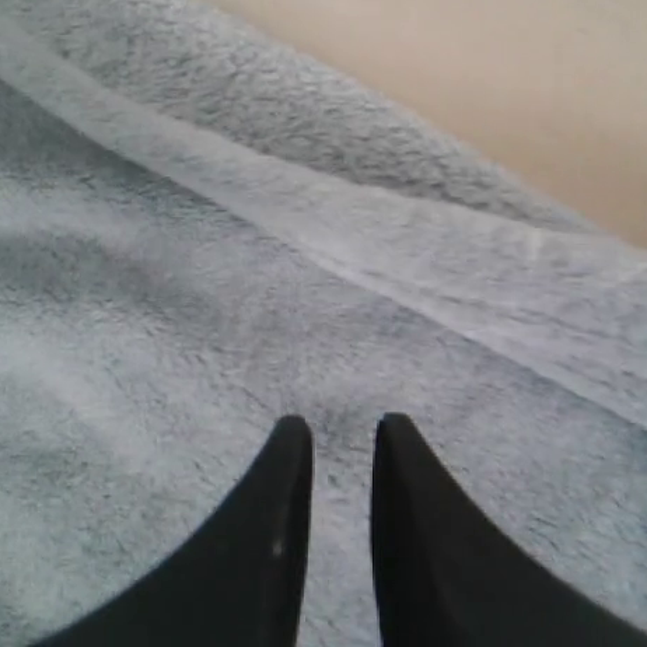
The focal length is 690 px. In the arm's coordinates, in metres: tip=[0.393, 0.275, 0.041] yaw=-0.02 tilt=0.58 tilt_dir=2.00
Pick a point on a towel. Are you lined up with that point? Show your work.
Towel: pixel (179, 237)
Going straight down, the gripper lands at: (389, 446)
Error right in the picture ≈ -0.058 m
Error up in the picture ≈ 0.053 m
Picture right, in the arm's axes = (cos(yaw), sin(yaw)) = (cos(-0.02), sin(-0.02)) = (1.000, -0.020)
Picture up, in the arm's axes = (-sin(yaw), cos(yaw)) = (0.020, 1.000)
Move = error right × picture right + error up × picture up = -0.058 × (1.000, -0.020) + 0.053 × (0.020, 1.000) = (-0.057, 0.054) m
Target = tip + move = (0.393, 0.275) + (-0.057, 0.054) = (0.336, 0.329) m
Distance to move = √((-0.057)² + 0.054²) = 0.079 m
Lined up (within 0.02 m)? 0.079 ≥ 0.02, so no
